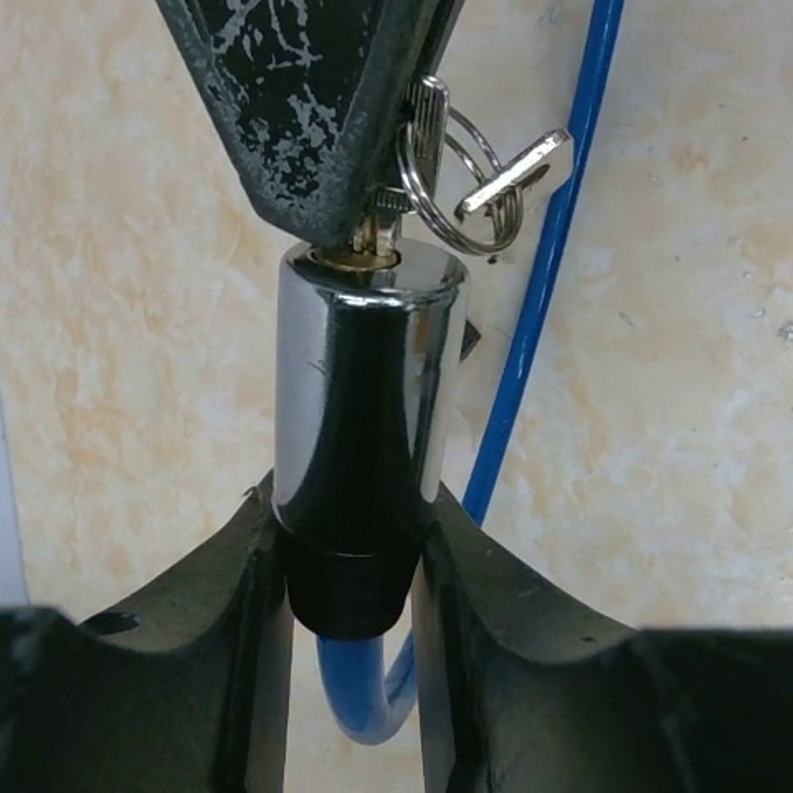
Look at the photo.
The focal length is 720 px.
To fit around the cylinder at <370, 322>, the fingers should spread 2.4 cm.
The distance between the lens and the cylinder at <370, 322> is 9.1 cm.
